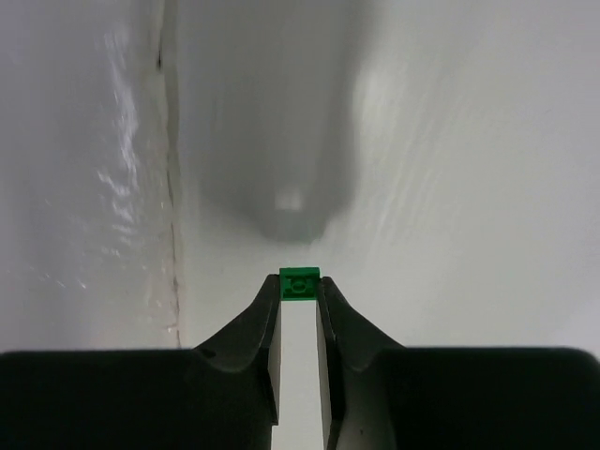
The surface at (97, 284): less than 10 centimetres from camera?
No
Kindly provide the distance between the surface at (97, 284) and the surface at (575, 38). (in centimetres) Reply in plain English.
Just about 21.3 centimetres.
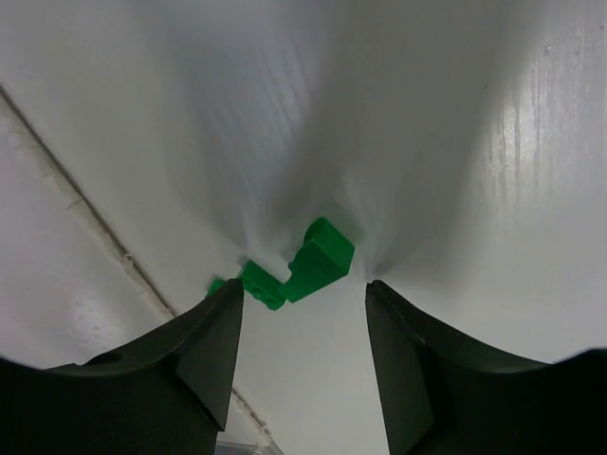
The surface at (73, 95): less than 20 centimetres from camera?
Yes
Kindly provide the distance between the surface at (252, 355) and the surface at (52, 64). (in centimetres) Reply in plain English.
Just about 16.6 centimetres.
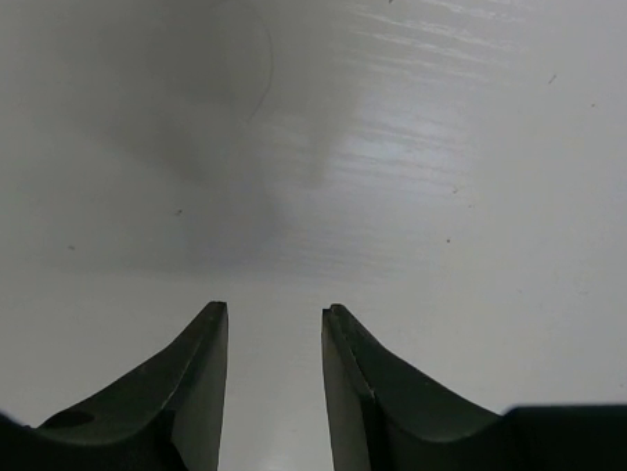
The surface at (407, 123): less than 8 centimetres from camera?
No
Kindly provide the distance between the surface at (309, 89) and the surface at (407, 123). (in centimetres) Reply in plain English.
Just about 3.1 centimetres.
